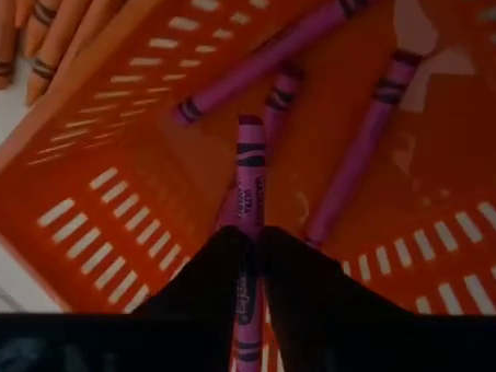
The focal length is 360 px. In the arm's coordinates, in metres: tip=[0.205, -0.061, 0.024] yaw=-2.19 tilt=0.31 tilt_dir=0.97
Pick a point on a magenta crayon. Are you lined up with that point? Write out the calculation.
Magenta crayon: at (249, 184)
Where the gripper would land: (275, 201)
Error right in the image ≈ -0.001 m
Error up in the image ≈ 0.021 m
Image right, in the arm's axes = (cos(yaw), sin(yaw)) = (cos(-2.19), sin(-2.19)) = (-0.580, -0.814)
Image up, in the arm's axes = (-sin(yaw), cos(yaw)) = (0.814, -0.580)
Move = error right × image right + error up × image up = -0.001 × (-0.580, -0.814) + 0.021 × (0.814, -0.580) = (0.018, -0.011) m
New position = tip + move = (0.205, -0.061) + (0.018, -0.011) = (0.223, -0.072) m
Length of the move = √(0.018² + (-0.011)²) = 0.021 m
Lined up (within 0.02 m)? 0.021 ≥ 0.02, so no
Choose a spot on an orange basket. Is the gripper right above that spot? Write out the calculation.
Orange basket: at (440, 146)
Where the gripper would land: (275, 201)
Error right in the image ≈ 0.053 m
Error up in the image ≈ 0.026 m
Image right, in the arm's axes = (cos(yaw), sin(yaw)) = (cos(-2.19), sin(-2.19)) = (-0.580, -0.814)
Image up, in the arm's axes = (-sin(yaw), cos(yaw)) = (0.814, -0.580)
Move = error right × image right + error up × image up = 0.053 × (-0.580, -0.814) + 0.026 × (0.814, -0.580) = (-0.010, -0.058) m
New position = tip + move = (0.205, -0.061) + (-0.010, -0.058) = (0.195, -0.119) m
Length of the move = √((-0.010)² + (-0.058)²) = 0.059 m
Lined up (within 0.02 m)? 0.059 ≥ 0.02, so no
